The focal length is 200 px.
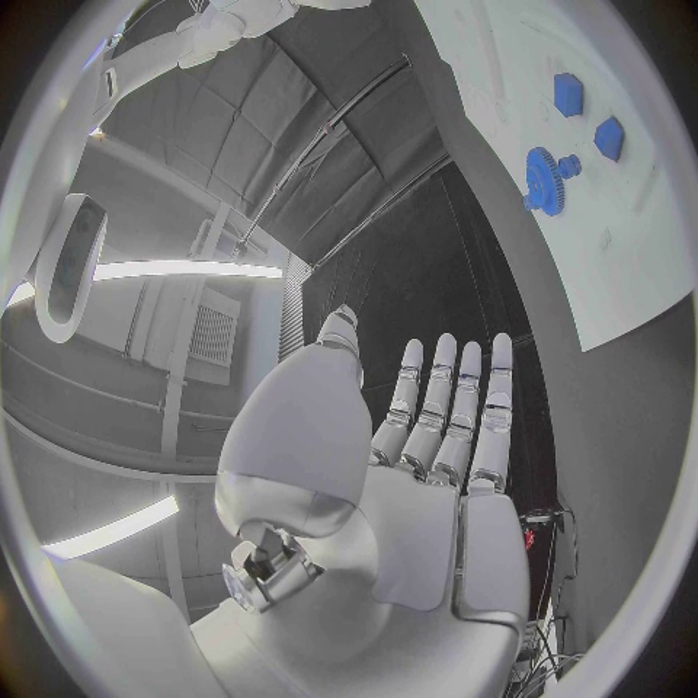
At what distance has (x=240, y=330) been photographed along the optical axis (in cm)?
232.3

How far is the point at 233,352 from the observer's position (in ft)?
7.376

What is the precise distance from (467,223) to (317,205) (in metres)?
0.943

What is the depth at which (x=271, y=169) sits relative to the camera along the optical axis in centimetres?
103.5

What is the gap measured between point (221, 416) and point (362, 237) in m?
2.255

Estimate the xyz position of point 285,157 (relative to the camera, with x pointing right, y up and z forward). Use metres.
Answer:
(-0.413, 0.956, 0.987)

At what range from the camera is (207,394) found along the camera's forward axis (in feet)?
6.614

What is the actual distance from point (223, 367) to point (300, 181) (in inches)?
76.92

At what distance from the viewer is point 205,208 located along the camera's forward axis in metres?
2.165

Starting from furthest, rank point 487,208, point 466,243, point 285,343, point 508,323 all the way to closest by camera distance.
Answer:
point 285,343 > point 466,243 > point 508,323 > point 487,208

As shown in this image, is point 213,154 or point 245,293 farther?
point 245,293

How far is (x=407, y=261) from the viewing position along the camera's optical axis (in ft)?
2.792

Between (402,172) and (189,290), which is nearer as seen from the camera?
(402,172)

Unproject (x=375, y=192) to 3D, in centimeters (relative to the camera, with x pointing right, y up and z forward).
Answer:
(14.8, 78.9, 110.7)

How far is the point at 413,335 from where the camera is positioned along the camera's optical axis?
769mm

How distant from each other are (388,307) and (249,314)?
2.143 meters

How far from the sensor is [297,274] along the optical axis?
1566mm

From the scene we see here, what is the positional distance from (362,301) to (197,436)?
2326 mm

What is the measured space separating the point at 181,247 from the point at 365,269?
8.592 feet

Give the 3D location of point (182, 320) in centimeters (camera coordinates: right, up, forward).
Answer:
(-197.5, 27.2, 182.7)

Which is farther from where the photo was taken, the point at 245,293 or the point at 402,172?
the point at 245,293

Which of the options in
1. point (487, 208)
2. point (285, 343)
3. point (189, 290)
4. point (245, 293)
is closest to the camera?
point (487, 208)

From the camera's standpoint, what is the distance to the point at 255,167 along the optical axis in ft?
3.324
